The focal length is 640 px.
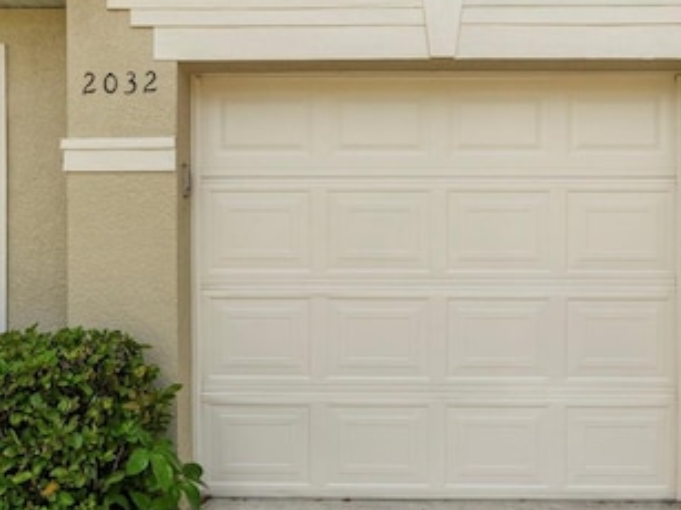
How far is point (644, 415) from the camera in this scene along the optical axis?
3736 millimetres

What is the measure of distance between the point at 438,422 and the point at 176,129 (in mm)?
2264

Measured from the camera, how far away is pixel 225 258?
12.7 feet

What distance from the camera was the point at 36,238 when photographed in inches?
157

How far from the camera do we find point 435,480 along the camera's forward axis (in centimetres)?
386

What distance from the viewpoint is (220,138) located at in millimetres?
3830

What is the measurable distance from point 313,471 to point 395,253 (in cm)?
139

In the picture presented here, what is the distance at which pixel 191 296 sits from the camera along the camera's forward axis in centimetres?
385

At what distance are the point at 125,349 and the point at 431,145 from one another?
2020mm

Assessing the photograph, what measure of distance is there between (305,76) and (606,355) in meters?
2.43

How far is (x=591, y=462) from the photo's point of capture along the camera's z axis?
12.4 ft

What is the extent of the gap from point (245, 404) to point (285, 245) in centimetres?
99

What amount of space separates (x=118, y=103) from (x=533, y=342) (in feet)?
8.95

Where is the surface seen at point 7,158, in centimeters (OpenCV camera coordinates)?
(-200, -59, 397)

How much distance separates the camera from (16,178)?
13.1ft

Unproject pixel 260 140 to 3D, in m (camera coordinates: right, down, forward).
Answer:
(-0.47, -0.69, 3.82)

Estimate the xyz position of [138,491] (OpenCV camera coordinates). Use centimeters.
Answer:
(-95, 111, 315)

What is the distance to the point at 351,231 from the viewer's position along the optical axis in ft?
12.5
